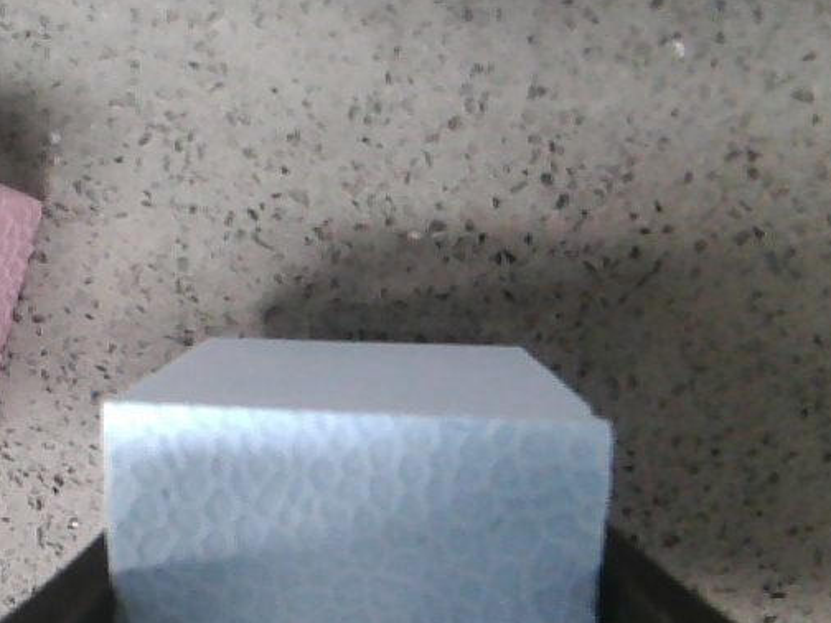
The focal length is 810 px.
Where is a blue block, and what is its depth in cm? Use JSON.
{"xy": [356, 529], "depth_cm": 9.6}
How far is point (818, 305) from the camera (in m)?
0.150
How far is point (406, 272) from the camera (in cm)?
16.2
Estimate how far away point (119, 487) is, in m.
0.096
